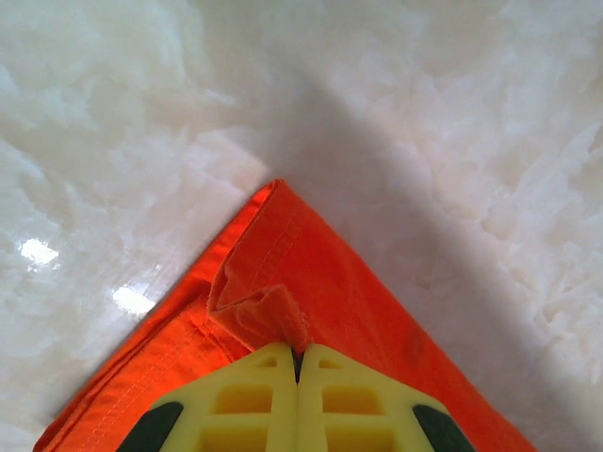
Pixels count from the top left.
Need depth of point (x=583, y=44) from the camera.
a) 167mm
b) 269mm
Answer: a
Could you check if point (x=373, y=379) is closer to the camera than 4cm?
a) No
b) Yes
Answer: a
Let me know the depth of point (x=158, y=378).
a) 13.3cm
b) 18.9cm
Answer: b
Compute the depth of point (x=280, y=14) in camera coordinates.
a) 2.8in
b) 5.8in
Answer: b
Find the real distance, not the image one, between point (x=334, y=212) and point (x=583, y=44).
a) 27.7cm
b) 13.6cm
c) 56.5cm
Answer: b
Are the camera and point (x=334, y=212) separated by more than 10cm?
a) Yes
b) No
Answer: a
